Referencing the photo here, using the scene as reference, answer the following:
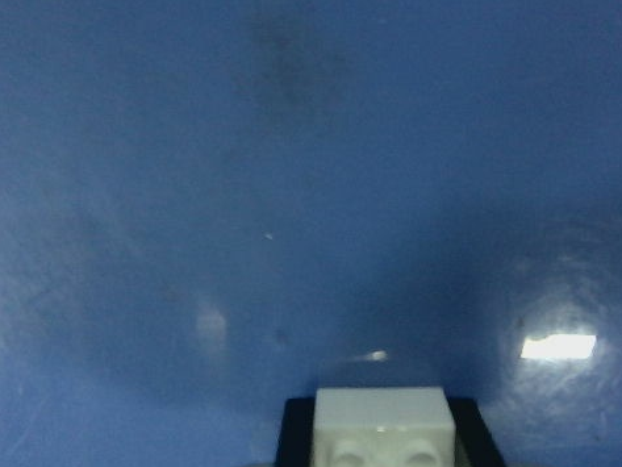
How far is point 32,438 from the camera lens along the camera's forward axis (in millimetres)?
162

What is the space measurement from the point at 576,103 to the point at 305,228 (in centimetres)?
7.1

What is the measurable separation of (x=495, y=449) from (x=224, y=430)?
0.068m

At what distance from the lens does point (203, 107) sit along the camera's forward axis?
0.475 ft

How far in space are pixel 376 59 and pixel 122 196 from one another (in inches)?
2.72

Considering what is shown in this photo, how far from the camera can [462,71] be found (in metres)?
0.141

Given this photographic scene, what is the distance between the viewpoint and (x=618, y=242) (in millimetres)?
147

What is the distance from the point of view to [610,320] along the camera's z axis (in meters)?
0.150

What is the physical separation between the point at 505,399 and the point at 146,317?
0.093 m

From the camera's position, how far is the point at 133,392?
0.158 meters

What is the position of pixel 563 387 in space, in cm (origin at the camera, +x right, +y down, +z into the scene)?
(6.4, 3.9, 15.4)

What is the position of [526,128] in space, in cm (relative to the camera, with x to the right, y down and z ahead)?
(5.1, -2.5, 14.2)

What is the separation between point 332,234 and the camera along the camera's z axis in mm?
149

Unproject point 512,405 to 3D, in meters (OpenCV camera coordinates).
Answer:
(0.051, 0.044, 0.155)

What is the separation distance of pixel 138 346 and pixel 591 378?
0.114m

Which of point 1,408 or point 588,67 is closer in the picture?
point 588,67

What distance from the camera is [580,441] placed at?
0.512 feet

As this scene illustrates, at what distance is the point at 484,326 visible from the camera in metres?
0.151
